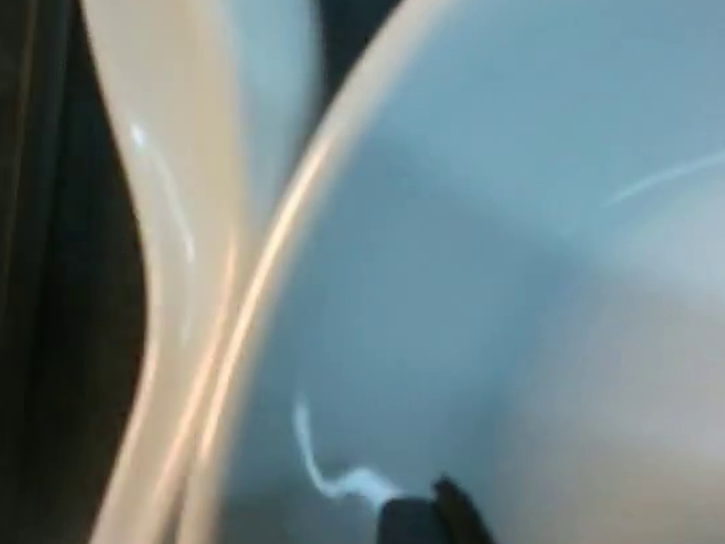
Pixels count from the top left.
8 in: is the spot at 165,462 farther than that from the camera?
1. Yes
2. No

2

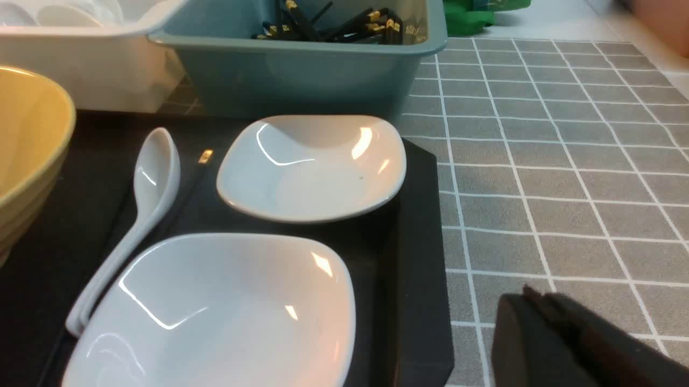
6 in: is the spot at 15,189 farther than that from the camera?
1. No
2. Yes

2

